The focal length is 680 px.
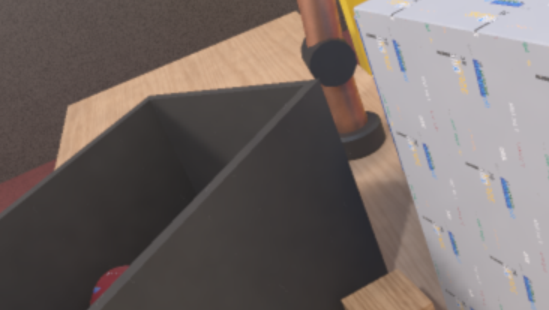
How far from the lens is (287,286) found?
0.514 meters

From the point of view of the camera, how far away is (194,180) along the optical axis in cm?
70.1

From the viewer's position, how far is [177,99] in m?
0.642

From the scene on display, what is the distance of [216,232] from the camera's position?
0.452 metres

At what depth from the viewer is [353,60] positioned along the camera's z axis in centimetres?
82.0

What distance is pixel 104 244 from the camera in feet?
2.021

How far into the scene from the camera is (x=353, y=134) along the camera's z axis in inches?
33.99
